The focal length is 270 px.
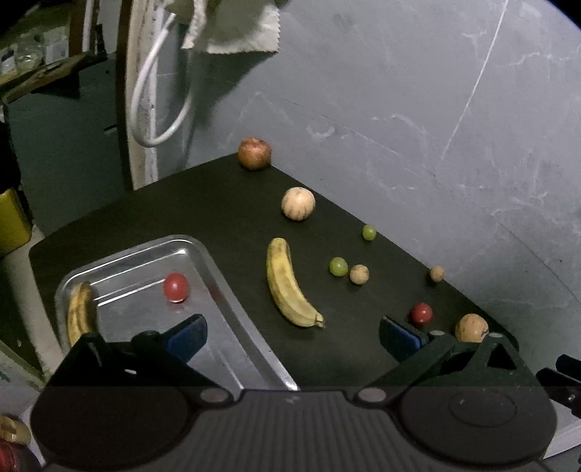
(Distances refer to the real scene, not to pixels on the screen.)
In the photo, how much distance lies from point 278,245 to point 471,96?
336mm

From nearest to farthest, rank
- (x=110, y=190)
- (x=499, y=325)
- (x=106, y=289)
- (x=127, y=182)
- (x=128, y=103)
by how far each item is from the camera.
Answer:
(x=106, y=289) < (x=499, y=325) < (x=128, y=103) < (x=127, y=182) < (x=110, y=190)

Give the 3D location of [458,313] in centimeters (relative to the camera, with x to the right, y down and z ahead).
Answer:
(26.7, 10.1, 37.0)

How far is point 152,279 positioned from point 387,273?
328 mm

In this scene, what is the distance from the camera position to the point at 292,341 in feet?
0.931

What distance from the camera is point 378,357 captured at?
0.292 m

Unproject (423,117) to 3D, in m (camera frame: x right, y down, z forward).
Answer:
(0.186, -0.192, 0.320)

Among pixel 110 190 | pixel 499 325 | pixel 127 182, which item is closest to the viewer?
pixel 499 325

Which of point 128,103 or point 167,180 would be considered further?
point 128,103

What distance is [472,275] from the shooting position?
383mm

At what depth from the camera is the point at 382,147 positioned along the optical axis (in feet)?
1.258

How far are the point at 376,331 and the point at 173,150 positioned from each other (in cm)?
69.2

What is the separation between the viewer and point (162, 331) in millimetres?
251

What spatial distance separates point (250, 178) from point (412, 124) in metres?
0.295

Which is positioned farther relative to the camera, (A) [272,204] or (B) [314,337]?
(A) [272,204]

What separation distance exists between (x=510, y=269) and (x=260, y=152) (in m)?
0.483

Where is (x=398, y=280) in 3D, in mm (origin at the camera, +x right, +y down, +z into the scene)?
(160, 45, 389)

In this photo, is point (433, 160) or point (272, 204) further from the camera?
point (272, 204)

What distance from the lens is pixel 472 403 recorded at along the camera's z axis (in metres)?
0.045

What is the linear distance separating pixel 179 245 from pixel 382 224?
13.01 inches

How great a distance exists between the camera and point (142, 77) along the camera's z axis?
358 millimetres

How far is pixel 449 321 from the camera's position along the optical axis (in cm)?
35.5

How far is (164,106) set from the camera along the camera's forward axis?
55.7cm
